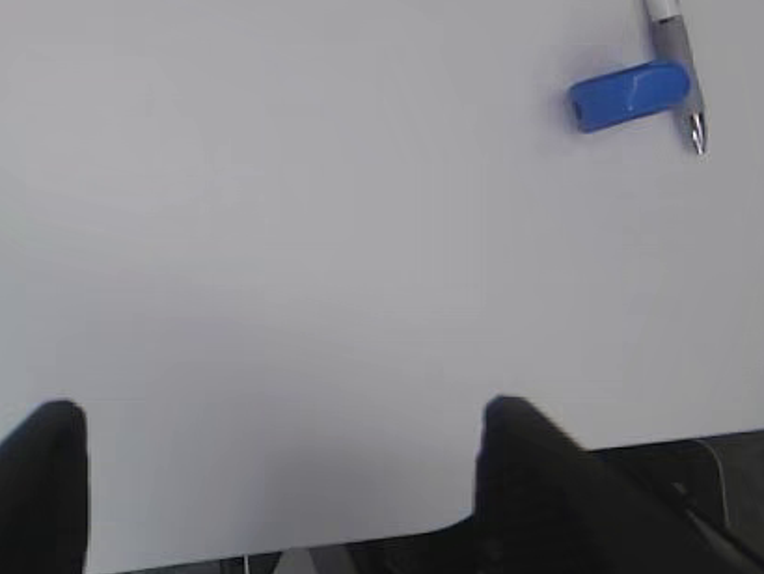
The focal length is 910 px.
To grasp the blue sharpener at (610, 99), the jaws have to slide right.
Looking down the gripper's axis, the fingertips are behind the blue sharpener at (610, 99) by 24 cm.
